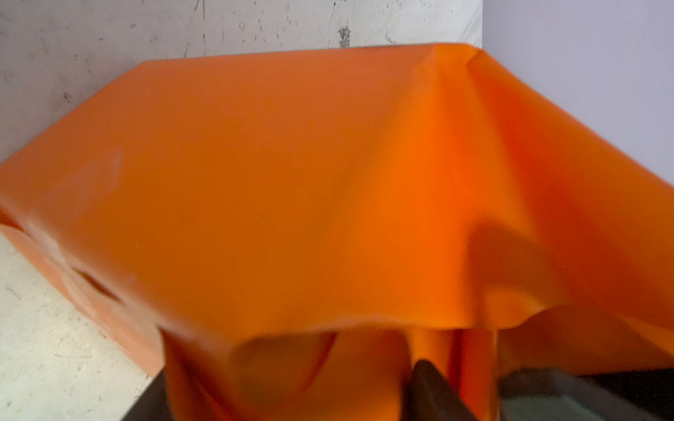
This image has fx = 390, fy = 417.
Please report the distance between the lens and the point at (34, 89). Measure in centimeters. Its depth is about 13.0 cm.
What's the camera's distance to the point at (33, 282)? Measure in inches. I'd say 5.6 in.
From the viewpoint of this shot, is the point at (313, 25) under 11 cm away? No.
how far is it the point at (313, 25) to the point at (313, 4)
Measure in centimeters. Estimated: 1.2 cm.
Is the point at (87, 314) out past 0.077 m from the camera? Yes.
